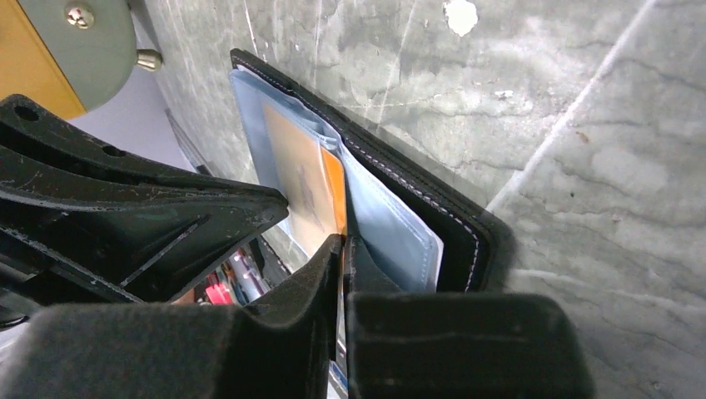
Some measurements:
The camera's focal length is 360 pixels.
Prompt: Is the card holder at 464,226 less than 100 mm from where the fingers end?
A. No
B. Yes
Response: B

